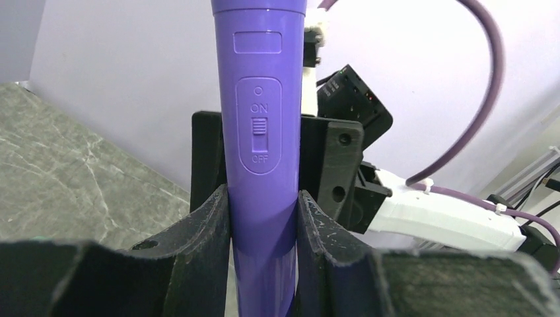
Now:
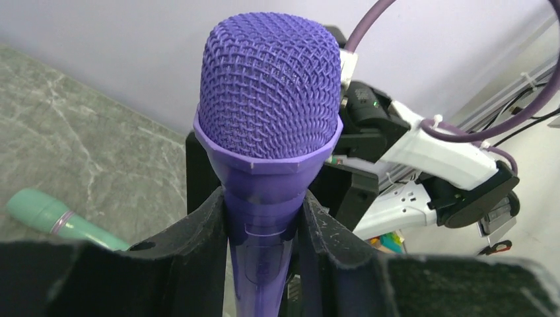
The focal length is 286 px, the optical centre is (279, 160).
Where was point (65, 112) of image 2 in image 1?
[96, 170]
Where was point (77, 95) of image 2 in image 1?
[110, 156]
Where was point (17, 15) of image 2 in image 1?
[77, 90]
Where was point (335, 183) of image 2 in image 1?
hidden
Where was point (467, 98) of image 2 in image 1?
[494, 171]
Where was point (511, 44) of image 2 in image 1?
[532, 118]
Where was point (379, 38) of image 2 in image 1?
[395, 111]
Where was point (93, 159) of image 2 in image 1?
[110, 215]
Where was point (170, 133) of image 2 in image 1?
[189, 196]
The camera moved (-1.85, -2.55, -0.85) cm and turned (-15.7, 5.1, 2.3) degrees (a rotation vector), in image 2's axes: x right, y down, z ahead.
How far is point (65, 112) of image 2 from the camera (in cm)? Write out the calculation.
In image 1: (96, 170)
Lens distortion: small
With the camera's turn undone = (96, 170) rotated by (15.7, -5.1, -2.3) degrees = (51, 97)
Disparity in y = 97 - 112 = -15 px
Pixels from centre = 97 - 160 = -63 px
Depth = (focal length · move down - pixels from centre · move ahead) / disparity = (286 · (-2.55) - (-63) · (-0.85)) / (-15) = (-729.3 - 53.55) / (-15) = -782.85 / (-15) = 52.2 cm
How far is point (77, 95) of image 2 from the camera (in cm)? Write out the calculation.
In image 1: (110, 156)
Lens distortion: small
With the camera's turn undone = (110, 156) rotated by (15.7, -5.1, -2.3) degrees = (64, 81)
Disparity in y = 81 - 95 = -14 px
Pixels from centre = 81 - 160 = -79 px
Depth = (focal length · move down - pixels from centre · move ahead) / disparity = (286 · (-2.55) - (-79) · (-0.85)) / (-14) = (-729.3 - 67.15) / (-14) = -796.45 / (-14) = 56.9 cm
